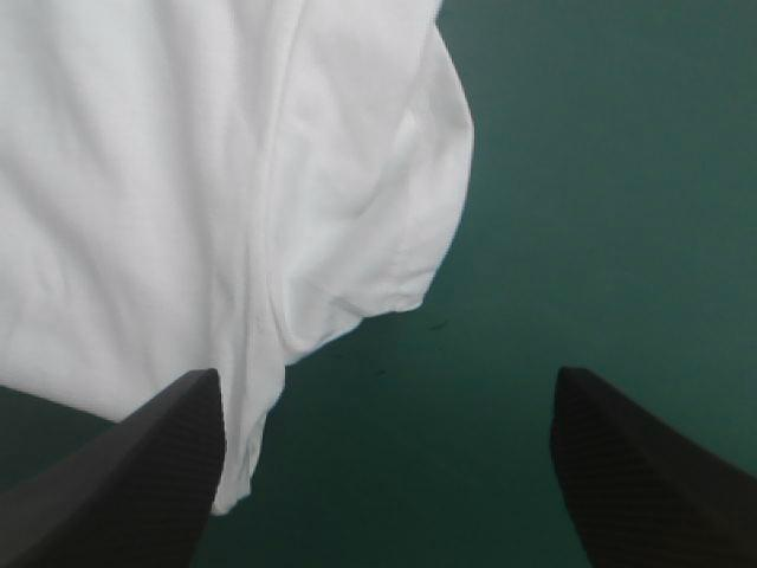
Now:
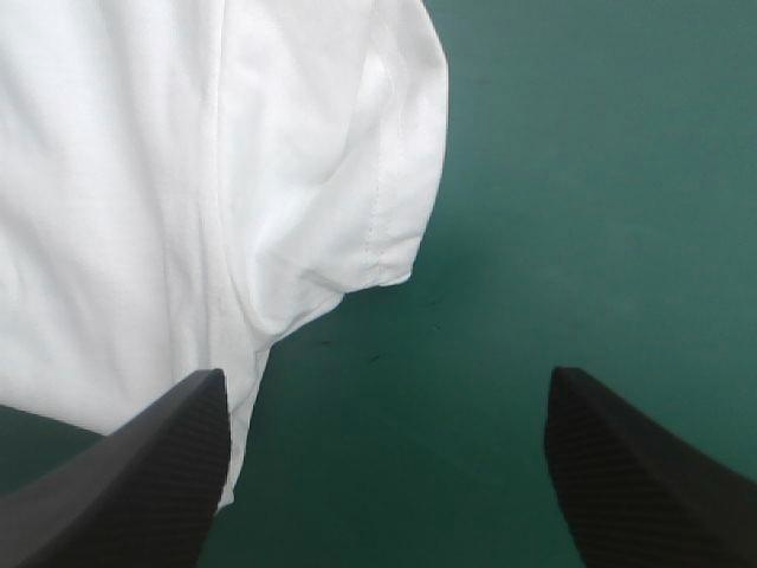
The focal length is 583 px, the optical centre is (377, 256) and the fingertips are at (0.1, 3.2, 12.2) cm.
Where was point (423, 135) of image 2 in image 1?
[446, 187]
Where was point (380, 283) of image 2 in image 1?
[396, 309]
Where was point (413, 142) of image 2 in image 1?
[437, 192]
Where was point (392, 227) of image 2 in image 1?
[412, 263]
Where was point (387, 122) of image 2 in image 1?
[416, 173]
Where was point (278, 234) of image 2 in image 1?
[312, 263]
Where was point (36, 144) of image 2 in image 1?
[94, 165]
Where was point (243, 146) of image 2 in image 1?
[288, 185]
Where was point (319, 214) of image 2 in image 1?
[351, 248]
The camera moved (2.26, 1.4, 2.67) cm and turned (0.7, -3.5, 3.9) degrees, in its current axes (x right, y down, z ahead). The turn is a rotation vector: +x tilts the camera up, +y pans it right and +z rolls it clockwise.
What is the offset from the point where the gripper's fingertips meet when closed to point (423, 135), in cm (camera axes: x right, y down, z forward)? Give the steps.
Match in image 1: (446, 187)
Lens distortion: small
Without the rotation = (446, 187) rotated by (-0.7, 3.5, -3.9) degrees = (478, 188)
Disparity in x = 478 − 423 = 55 px
Pixels from centre = 478 − 377 = 101 px
Depth = (focal length × move right − pixels from centre × move ahead) ÷ disparity = (583 × 2.26 − 101 × 2.67) ÷ 55 = (1317.58 − 269.67) ÷ 55 = 1047.91 ÷ 55 = 19.1 cm
Right of the camera = (x − centre x) × depth ÷ focal length = (423 − 377) × 19.1 ÷ 583 = 1.5 cm
Down from the camera = (y − centre y) × depth ÷ focal length = (135 − 256) × 19.1 ÷ 583 = -4.0 cm
From the fingertips = (right, down, depth) − fingertips = (1.5, -4.0, 19.1) − (0.1, 3.2, 12.2) = (1.4, -7.2, 6.9) cm
Between the fingers? no
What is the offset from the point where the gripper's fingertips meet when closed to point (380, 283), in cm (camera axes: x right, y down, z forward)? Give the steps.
Match in image 1: (396, 309)
Lens distortion: small
Without the rotation = (396, 309) rotated by (-0.7, 3.5, -3.9) degrees = (436, 314)
Disparity in x = 436 − 380 = 56 px
Pixels from centre = 436 − 377 = 59 px
Depth = (focal length × move right − pixels from centre × move ahead) ÷ disparity = (583 × 2.26 − 59 × 2.67) ÷ 56 = (1317.58 − 157.53) ÷ 56 = 1160.05 ÷ 56 = 20.7 cm
Right of the camera = (x − centre x) × depth ÷ focal length = (380 − 377) × 20.7 ÷ 583 = 0.1 cm
Down from the camera = (y − centre y) × depth ÷ focal length = (283 − 256) × 20.7 ÷ 583 = 1.0 cm
From the fingertips = (right, down, depth) − fingertips = (0.1, 1.0, 20.7) − (0.1, 3.2, 12.2) = (0.0, -2.2, 8.5) cm
Between the fingers? no
